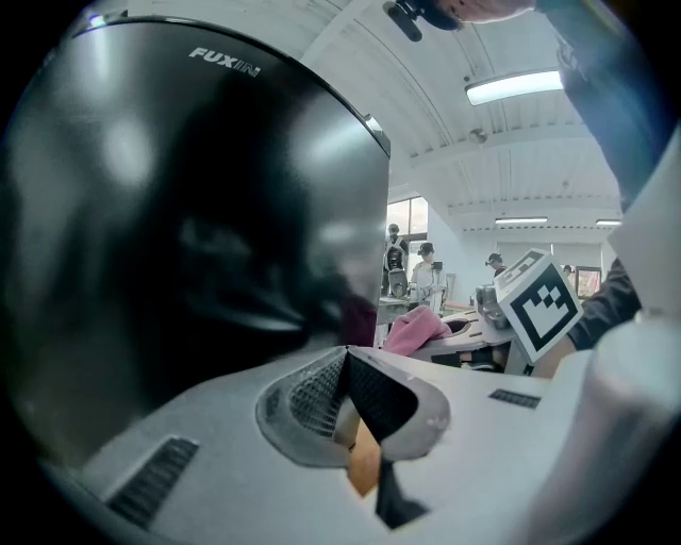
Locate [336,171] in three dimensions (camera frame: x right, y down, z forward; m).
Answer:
(-0.007, -0.087, 0.133)

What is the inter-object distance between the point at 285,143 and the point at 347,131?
7.8cm

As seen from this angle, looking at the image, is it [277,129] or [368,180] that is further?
[368,180]

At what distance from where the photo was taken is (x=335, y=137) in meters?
0.13

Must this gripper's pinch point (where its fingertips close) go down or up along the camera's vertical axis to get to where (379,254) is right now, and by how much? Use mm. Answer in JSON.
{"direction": "up", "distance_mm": 69}

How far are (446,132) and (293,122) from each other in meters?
2.42

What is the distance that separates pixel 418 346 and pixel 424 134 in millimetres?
2467

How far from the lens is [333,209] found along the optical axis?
0.444ft

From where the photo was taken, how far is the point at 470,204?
2875 millimetres

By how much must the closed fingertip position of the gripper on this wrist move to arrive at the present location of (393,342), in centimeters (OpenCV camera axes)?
(5.0, 3.5, 6.7)

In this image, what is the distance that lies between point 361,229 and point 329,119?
0.11m

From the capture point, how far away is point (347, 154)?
5.47 inches

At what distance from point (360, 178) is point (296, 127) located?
7.9 cm

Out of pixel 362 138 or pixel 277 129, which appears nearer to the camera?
pixel 277 129

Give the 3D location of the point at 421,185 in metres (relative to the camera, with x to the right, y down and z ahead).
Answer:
(1.316, -1.399, 2.415)

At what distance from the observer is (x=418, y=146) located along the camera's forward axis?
1809 millimetres

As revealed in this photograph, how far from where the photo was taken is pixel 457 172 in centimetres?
211.6

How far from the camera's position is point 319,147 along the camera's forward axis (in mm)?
116

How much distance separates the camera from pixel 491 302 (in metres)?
0.14

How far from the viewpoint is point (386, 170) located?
0.19m

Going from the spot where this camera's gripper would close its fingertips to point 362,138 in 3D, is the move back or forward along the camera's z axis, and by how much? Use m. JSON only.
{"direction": "forward", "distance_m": 0.041}

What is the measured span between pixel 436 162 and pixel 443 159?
0.10 metres

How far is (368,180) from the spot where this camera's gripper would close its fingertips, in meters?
0.16

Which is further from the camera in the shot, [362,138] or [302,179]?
[362,138]

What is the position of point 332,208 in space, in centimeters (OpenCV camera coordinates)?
(-1.0, -5.2, 13.4)
